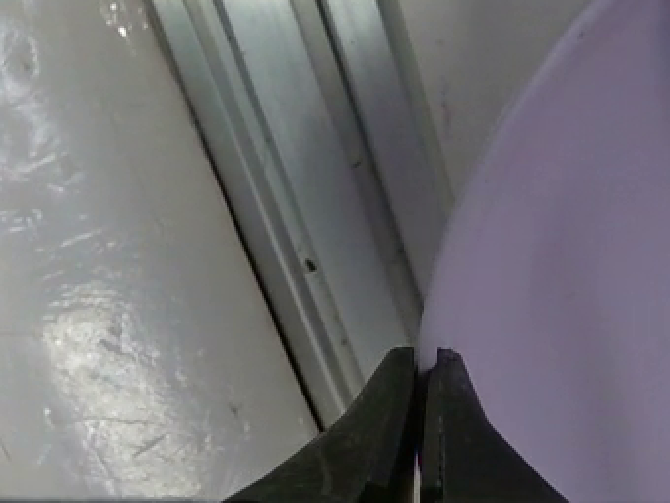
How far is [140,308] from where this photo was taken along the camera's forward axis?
23.8cm

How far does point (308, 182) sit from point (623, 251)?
0.120 meters

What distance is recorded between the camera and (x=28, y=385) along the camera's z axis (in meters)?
0.241

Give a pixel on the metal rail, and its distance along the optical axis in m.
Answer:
(263, 97), 0.238 m

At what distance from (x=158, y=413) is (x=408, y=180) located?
0.349ft

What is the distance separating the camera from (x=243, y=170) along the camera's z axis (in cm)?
24.4

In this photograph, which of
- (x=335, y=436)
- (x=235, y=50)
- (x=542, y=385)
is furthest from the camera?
(x=235, y=50)

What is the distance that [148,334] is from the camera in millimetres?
241

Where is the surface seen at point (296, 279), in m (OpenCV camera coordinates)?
(-0.012, 0.009, 0.257)

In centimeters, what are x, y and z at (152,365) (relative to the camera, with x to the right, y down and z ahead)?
(-5.4, 3.5, 24.4)

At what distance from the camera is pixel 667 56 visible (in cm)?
13.5

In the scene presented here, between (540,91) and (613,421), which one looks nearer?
(540,91)

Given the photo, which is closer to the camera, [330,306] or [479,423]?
[479,423]

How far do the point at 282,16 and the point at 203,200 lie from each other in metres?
0.058

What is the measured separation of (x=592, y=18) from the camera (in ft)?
0.414

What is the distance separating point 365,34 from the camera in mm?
233

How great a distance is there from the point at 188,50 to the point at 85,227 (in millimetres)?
58

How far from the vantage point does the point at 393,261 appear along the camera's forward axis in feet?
0.849
